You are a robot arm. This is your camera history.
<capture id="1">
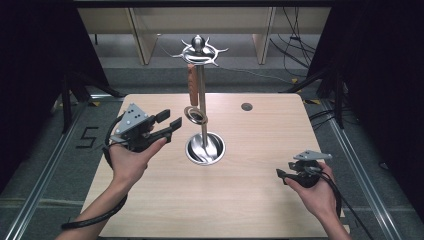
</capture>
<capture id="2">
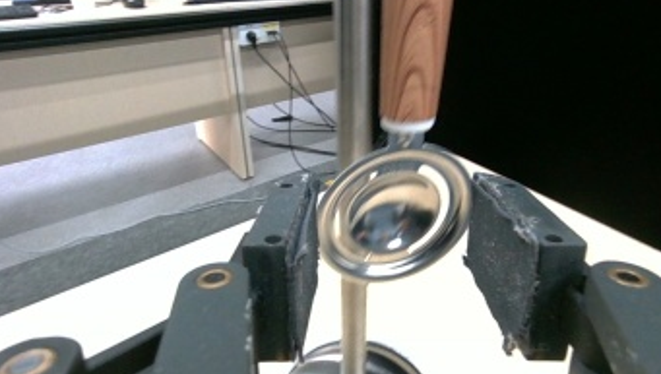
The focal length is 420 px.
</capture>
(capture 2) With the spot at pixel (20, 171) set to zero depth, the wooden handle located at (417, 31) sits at -180.9 centimetres.
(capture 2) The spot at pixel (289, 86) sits 170.0 centimetres from the camera.
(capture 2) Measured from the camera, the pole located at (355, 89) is 19.8 centimetres away.
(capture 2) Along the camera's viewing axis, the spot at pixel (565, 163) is 100.2 centimetres out.
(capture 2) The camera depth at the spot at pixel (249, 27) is 150.0 centimetres.
